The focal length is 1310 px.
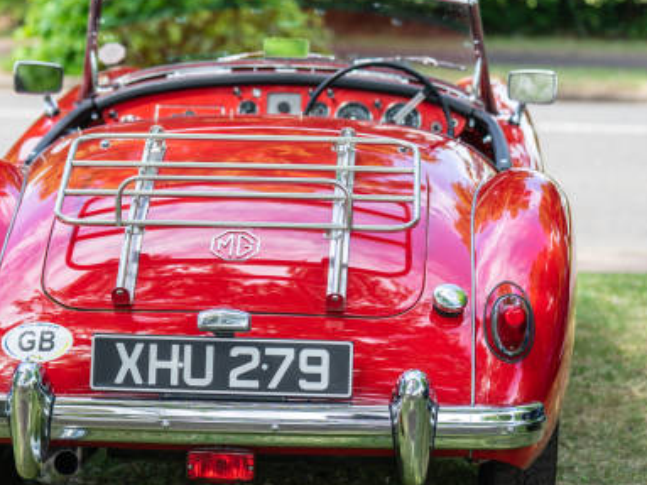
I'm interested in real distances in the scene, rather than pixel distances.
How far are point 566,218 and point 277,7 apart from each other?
2033 millimetres

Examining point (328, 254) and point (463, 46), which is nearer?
point (328, 254)

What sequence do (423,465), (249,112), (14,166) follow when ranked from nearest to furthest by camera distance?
1. (423,465)
2. (14,166)
3. (249,112)

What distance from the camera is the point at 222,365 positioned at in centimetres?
313

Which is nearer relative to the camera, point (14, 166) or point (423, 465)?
point (423, 465)

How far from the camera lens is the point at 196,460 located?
3159 mm

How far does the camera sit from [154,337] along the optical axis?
3.14 m

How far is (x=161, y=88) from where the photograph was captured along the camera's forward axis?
14.8 ft

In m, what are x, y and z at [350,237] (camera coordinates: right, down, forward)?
(0.07, -0.01, 3.31)

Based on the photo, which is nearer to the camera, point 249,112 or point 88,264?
point 88,264

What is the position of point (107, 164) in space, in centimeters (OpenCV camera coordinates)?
(-57, -20, 342)

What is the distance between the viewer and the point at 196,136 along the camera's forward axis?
354 centimetres

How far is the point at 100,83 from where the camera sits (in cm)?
495

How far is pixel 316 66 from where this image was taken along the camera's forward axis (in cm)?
468

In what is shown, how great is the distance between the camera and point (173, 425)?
9.96 feet

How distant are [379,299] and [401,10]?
2.03 meters

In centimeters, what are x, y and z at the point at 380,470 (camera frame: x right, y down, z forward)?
(17, 68, 397)

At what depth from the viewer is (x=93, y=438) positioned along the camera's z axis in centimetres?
307

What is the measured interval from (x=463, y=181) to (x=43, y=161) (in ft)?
4.02

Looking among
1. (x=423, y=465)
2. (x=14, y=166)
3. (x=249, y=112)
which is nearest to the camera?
(x=423, y=465)

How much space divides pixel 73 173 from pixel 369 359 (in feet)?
3.42

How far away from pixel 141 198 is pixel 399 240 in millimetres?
677

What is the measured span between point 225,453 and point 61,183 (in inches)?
34.8
